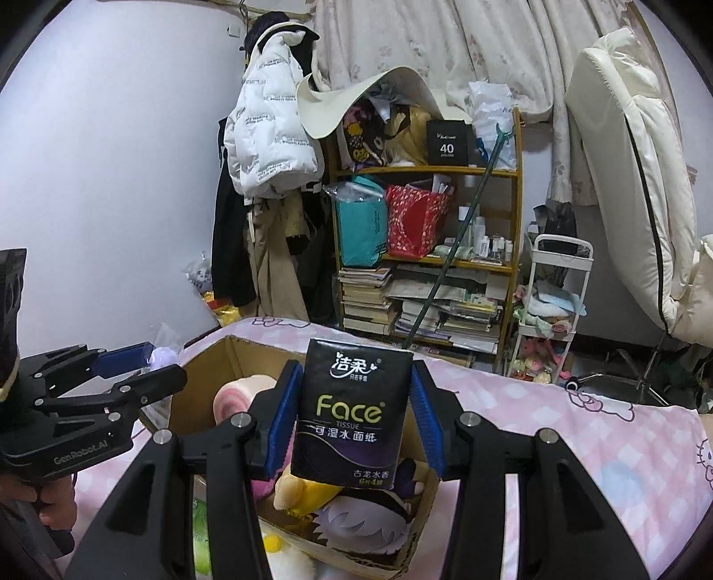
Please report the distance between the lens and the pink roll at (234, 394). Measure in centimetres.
24.0cm
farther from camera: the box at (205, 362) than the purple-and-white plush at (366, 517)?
yes
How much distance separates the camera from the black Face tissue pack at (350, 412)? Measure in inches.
4.1in
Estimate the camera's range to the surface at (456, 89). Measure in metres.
0.861m
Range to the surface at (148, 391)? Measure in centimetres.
11.9cm
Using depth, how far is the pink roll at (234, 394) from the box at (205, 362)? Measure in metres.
0.049m
